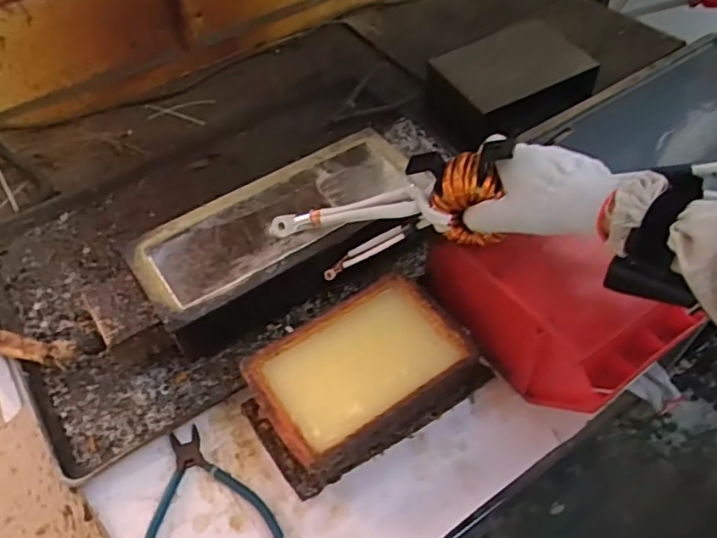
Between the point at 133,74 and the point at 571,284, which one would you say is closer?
the point at 571,284

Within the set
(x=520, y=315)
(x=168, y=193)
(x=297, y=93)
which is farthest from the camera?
(x=297, y=93)

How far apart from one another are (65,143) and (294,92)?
37.2cm

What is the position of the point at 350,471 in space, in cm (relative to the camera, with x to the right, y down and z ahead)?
(-0.7, 19.7, 56.8)

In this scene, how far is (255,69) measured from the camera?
1.011 meters

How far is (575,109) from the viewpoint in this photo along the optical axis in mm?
835

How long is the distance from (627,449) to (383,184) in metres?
1.199

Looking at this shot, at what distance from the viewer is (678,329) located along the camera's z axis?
59.1 centimetres

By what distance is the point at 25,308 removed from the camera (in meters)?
0.704

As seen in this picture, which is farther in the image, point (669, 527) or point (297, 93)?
point (669, 527)

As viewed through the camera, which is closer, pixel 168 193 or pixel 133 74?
pixel 168 193

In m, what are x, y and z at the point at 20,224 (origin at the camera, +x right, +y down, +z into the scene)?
(-0.459, -0.061, 0.793)

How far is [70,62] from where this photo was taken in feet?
3.060

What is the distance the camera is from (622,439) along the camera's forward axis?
5.011 feet

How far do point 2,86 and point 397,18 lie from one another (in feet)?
2.314

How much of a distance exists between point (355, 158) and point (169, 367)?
0.334 meters

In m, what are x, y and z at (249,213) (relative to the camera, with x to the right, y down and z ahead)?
(-0.127, -0.065, 0.678)

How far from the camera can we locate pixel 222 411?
612 millimetres

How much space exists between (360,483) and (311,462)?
0.240 feet

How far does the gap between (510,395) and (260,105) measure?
23.27 inches

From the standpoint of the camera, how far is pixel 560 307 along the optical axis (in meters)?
0.544

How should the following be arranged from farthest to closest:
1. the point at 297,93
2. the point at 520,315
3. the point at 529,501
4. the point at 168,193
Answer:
the point at 529,501 > the point at 297,93 > the point at 168,193 > the point at 520,315

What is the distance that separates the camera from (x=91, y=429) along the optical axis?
0.601 m
